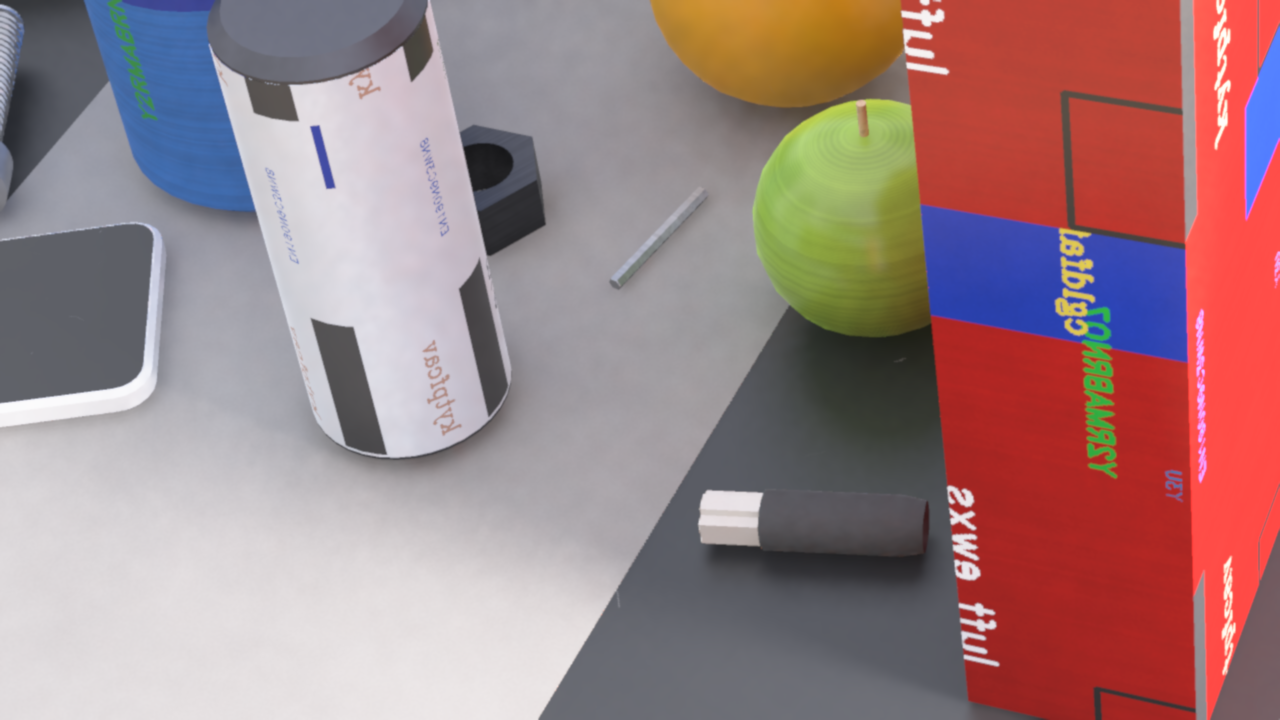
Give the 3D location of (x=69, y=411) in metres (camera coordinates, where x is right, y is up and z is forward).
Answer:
(-0.152, -0.014, 0.878)

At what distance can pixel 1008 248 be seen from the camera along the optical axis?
663 mm

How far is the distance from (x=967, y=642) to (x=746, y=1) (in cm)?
21.2

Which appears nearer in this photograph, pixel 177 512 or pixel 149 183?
pixel 177 512

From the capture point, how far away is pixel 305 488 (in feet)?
2.792

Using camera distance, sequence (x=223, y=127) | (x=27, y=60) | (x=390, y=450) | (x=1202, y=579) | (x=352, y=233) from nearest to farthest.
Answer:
(x=1202, y=579)
(x=352, y=233)
(x=390, y=450)
(x=223, y=127)
(x=27, y=60)

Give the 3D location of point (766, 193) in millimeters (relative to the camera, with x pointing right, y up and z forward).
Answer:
(32, 42, 842)

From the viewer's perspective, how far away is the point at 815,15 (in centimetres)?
88.6

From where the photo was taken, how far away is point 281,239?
805 mm

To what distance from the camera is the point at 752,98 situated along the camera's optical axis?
0.914 metres

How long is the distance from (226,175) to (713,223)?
13.6cm

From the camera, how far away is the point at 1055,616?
2.419 ft

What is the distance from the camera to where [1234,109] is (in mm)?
662

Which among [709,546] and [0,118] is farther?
[0,118]

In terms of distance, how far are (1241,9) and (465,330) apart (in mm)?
249

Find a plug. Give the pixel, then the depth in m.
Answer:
[817, 521], 0.803 m

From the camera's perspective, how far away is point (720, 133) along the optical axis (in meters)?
0.931

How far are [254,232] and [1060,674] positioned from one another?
0.950ft
